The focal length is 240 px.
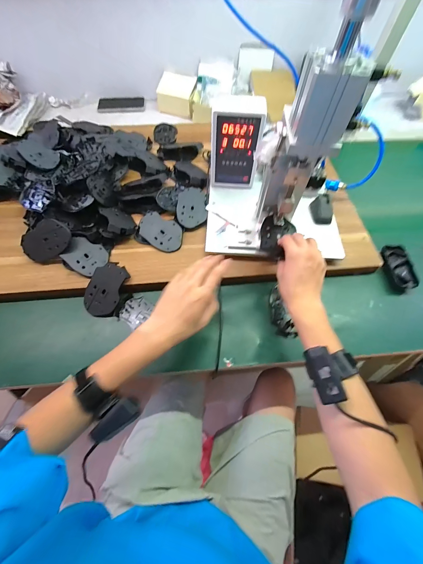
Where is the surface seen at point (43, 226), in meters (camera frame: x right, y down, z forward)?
(-0.355, -0.118, 0.512)

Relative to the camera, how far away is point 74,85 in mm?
884

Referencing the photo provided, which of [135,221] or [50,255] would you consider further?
[135,221]

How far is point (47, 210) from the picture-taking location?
546 mm

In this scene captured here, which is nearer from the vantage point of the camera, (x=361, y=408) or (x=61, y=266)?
(x=361, y=408)

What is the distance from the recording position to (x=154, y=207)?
0.61 metres

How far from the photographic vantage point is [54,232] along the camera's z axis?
0.52 metres

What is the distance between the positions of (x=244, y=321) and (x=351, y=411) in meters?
0.24

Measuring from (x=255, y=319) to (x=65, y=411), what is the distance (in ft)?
1.15

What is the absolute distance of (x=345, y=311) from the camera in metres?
0.52

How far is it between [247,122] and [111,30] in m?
0.68

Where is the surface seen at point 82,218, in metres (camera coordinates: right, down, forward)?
(-0.298, -0.147, 0.558)

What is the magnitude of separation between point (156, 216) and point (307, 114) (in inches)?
14.63

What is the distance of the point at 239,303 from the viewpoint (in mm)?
516

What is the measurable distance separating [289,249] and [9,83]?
1042 millimetres

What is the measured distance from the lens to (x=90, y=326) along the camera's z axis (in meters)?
0.50

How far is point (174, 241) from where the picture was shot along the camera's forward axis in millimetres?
558

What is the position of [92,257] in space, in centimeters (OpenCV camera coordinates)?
(-25.9, -5.4, 52.9)

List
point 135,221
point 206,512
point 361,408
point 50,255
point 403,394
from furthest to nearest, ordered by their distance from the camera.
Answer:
point 403,394
point 135,221
point 50,255
point 206,512
point 361,408

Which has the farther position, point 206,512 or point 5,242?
point 5,242

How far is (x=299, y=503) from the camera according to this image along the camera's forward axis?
0.73 metres

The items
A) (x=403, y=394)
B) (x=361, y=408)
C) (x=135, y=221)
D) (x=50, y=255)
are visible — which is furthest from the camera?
(x=403, y=394)

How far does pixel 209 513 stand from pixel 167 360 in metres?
0.28
